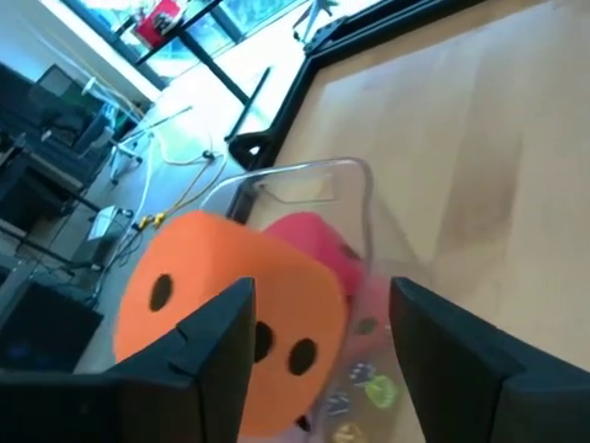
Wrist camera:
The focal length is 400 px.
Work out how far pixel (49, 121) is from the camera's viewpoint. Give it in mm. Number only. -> 3308
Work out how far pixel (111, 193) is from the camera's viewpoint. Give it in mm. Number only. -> 3505
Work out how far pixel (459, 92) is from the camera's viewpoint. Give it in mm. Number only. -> 381
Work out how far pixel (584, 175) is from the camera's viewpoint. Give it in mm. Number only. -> 270
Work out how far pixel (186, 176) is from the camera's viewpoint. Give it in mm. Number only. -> 2705
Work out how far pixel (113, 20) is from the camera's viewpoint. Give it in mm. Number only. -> 3401
